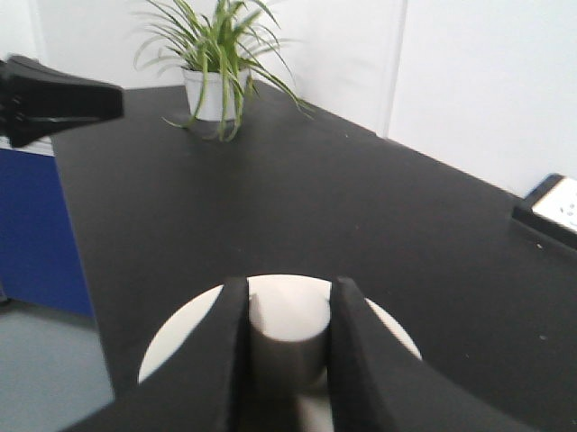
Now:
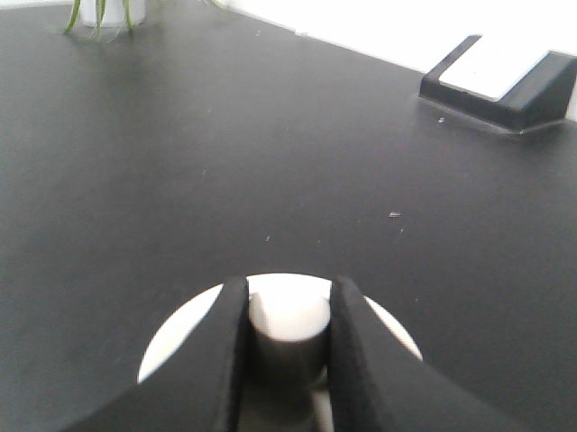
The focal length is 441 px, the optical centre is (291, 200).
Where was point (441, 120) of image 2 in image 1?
[539, 246]
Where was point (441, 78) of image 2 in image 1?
[534, 209]
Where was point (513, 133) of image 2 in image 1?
out of view
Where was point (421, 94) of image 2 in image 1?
[514, 217]
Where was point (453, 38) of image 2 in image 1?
[534, 171]
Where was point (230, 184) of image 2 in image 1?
[417, 305]
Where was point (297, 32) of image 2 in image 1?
[379, 134]
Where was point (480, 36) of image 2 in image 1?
[562, 176]
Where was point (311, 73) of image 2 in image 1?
[416, 187]
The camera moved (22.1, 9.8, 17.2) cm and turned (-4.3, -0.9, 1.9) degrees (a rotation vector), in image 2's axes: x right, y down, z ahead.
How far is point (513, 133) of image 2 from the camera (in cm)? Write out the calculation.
In image 1: out of view, so can't triangulate
Depth by eye ≈ 47.5 cm
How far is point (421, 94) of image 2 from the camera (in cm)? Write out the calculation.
In image 1: (514, 217)
Lens distortion: small
Without the rotation = (514, 217) rotated by (4.3, 0.9, -1.9) degrees = (523, 176)
Parallax in x = 523 − 421 = 102 px
Pixels from centre = 523 − 291 = 232 px
Depth = (focal length × move right − pixels from centre × move ahead) ÷ parallax = (441 × 22.1 − 232 × 17.2) ÷ 102 = (9746.1 − 3990.4) ÷ 102 = 5755.7 ÷ 102 = 56.4 cm
